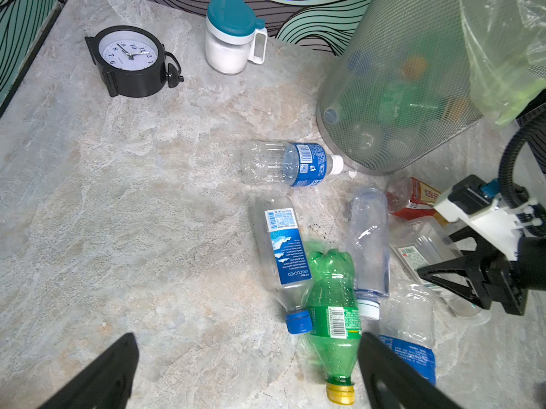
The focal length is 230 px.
Operator: A cursor meant for the green bottle at column 331, row 301 was placed on the jar by mistake. Which direction, as seen in this photo, corrects it: right or left?
Robot: Right.
Operator: If you're looking at the green bottle at column 331, row 301 in the image and want to look at the black clock next, which way do you shift your gaze, left or right?
Robot: Left.
Operator: Would pushing the black clock toward the gripper mean moving it rightward in the camera's view?
Robot: Yes.
